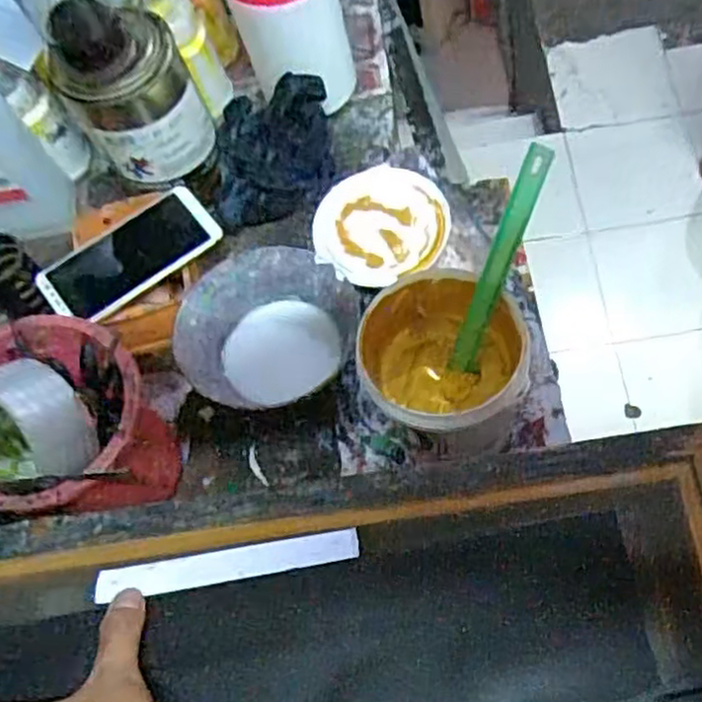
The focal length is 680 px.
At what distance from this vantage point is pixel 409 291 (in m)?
0.563

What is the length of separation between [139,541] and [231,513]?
6.0 centimetres

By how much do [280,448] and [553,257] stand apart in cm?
106.3

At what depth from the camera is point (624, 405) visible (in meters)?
1.407

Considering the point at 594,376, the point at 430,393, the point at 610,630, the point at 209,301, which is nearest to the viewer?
the point at 610,630

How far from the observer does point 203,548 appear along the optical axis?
44.4cm

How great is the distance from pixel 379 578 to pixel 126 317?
38.8 centimetres

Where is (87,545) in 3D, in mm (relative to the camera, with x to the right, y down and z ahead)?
(-164, 128, 460)

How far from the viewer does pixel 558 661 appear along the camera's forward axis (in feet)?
1.196

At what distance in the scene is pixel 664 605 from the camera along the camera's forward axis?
368 mm

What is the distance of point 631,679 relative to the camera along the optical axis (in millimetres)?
347

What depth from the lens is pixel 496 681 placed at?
1.196ft

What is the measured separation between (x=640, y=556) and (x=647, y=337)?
3.984 ft

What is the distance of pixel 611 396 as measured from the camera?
1.424 meters

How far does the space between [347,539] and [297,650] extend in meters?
0.074

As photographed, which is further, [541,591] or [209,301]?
[209,301]

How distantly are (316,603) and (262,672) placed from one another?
51mm

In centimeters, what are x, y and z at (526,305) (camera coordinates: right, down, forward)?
(16.8, -4.0, 65.6)

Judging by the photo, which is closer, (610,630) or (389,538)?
(610,630)

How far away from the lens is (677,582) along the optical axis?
37.4 cm

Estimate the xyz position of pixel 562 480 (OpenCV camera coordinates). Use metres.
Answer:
(0.136, 0.082, 0.421)

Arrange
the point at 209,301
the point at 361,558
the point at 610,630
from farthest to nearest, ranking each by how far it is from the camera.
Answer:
the point at 209,301 > the point at 361,558 > the point at 610,630

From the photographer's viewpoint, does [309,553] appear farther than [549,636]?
Yes
